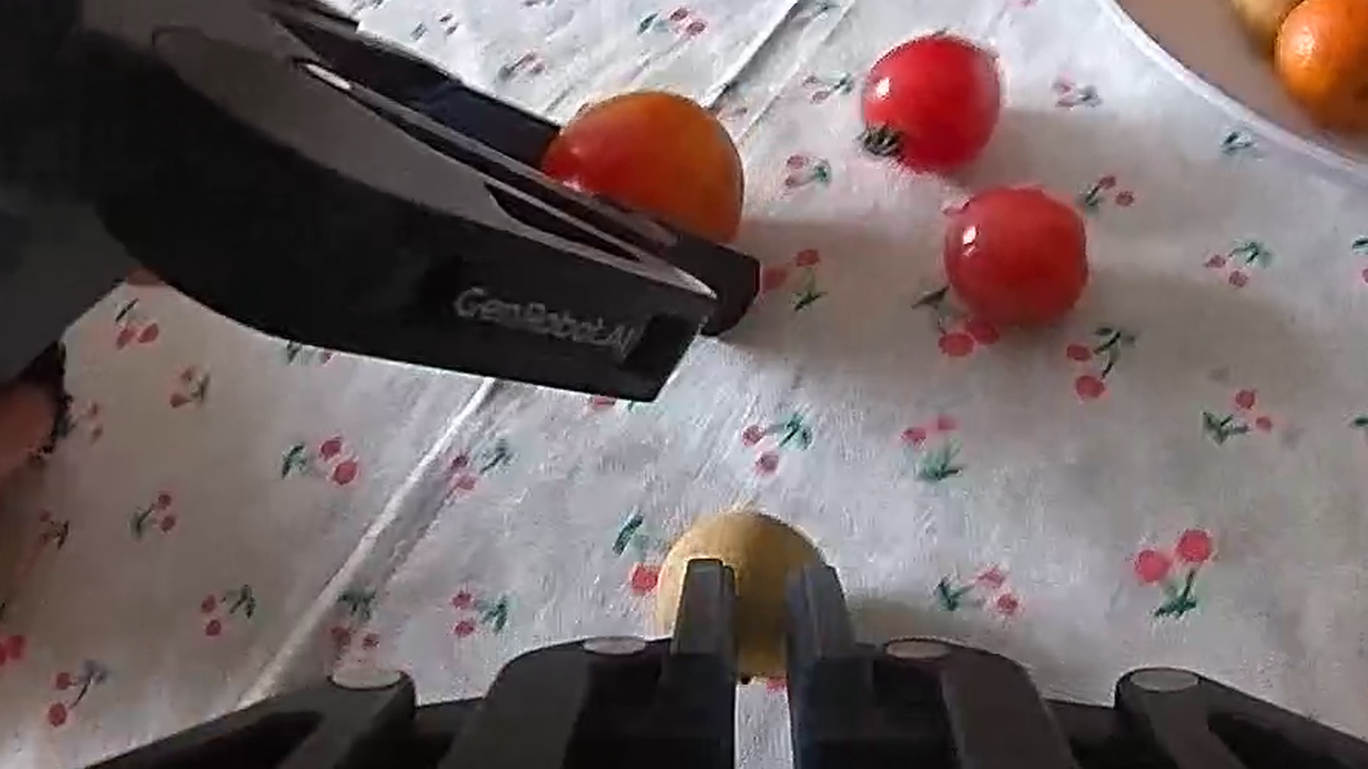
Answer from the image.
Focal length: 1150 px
What distance separates the glossy red tomato seen at 934,94 from the camera (cm)? Roughly is fine. Say it as you would aloud. Twenty-four centimetres
How wide do my fingers need to spread to hold the glossy red tomato seen at 934,94 (cm)? Roughly is fine. Say it as you would aloud. Three centimetres
